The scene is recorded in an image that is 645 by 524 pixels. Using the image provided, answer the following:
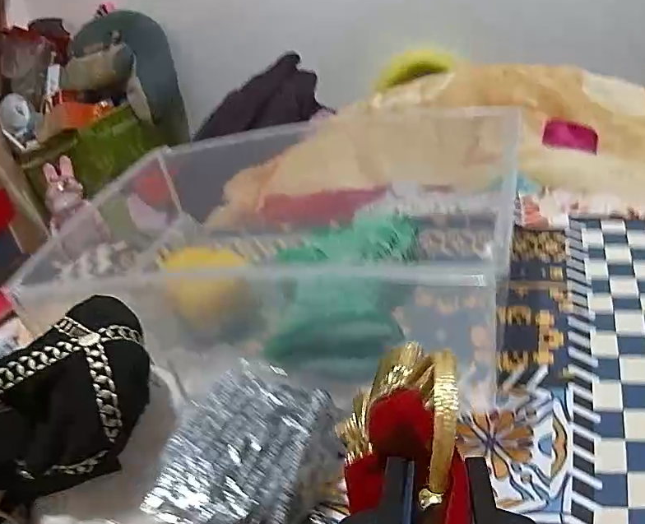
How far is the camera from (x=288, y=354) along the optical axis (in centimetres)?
20.1

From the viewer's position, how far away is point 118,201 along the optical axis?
32.4 centimetres

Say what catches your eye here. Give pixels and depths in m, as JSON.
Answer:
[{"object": "folded orange-beige quilt", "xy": [617, 109], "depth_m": 0.690}, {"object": "red velvet pouch", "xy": [434, 506], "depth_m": 0.095}]

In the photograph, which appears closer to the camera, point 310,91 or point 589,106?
point 589,106

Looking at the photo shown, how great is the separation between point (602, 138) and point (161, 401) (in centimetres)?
72.0

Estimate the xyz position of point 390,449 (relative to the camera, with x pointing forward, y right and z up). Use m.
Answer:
(0.115, 0.016, -0.045)

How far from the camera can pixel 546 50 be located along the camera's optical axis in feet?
4.469

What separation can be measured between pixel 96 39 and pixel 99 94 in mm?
224

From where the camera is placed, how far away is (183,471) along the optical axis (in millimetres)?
154

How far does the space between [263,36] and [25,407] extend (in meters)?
1.704

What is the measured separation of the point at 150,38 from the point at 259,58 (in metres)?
0.425

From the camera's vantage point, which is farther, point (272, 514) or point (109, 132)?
point (109, 132)

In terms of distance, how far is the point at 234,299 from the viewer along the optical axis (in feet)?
0.618

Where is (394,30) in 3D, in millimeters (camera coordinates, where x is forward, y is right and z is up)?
(1499, 192, 746)

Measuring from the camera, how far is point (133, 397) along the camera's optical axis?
0.172 metres

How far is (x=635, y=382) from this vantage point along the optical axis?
179 millimetres

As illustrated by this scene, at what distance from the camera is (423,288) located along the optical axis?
0.156 m

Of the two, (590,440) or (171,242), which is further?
(171,242)
